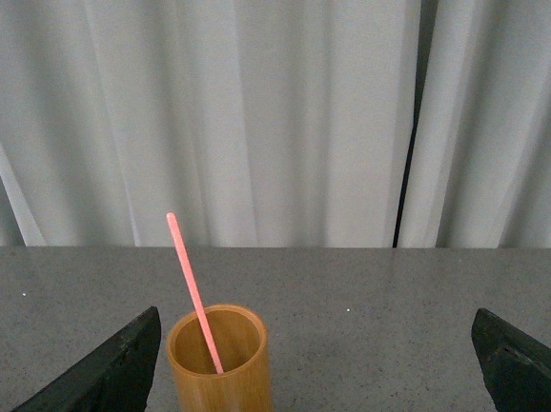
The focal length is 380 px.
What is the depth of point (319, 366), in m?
0.424
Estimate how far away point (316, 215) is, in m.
0.654
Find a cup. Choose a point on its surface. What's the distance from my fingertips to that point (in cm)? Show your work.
Where the fingertips would meet: at (307, 318), depth ~ 10.0 cm
Cup: at (227, 409), depth ~ 27.2 cm
Forward = object depth - fingertip depth = 27.2 - 10.0 = 17.2 cm
Right of the fingertips ~ -4.4 cm
Down from the fingertips ~ 10.5 cm
Distance = sqrt(forward**2 + right**2 + down**2) = sqrt(17.2**2 + (-4.4)**2 + 10.5**2) = 20.6 cm
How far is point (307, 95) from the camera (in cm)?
55.6
